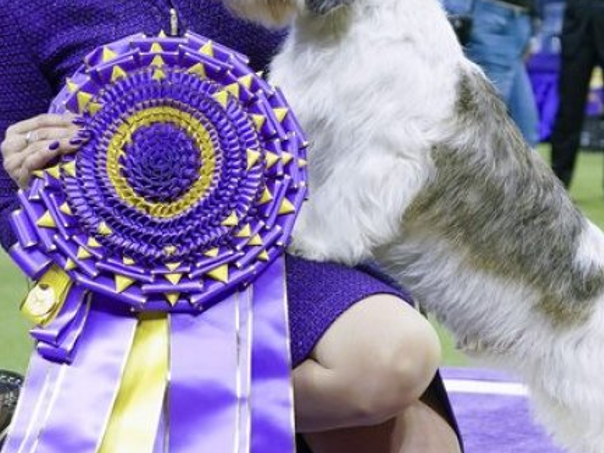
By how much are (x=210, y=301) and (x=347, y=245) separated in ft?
0.77

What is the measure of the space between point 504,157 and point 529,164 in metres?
0.07

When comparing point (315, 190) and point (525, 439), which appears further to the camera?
point (525, 439)

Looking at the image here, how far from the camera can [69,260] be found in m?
2.32

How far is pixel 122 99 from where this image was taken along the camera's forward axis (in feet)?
7.59

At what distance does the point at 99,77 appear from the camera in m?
2.32

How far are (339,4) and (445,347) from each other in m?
2.21

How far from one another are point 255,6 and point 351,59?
0.17 m

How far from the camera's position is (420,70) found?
7.62 ft

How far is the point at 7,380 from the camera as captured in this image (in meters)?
2.96

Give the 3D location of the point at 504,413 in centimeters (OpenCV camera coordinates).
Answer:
(48, 45, 348)

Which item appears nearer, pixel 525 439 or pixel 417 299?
pixel 417 299

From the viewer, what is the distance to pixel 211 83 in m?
2.32

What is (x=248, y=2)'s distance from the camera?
2.31 metres

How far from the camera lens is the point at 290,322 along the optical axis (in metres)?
2.36

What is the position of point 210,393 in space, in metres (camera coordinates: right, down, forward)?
(-0.14, 0.26, 2.30)

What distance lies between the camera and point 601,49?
7543 millimetres

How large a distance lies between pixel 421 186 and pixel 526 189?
0.19 meters

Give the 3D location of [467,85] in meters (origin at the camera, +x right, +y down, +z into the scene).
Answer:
(0.27, -0.23, 2.37)

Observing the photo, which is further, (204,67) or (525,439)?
(525,439)

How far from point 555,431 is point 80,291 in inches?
32.8
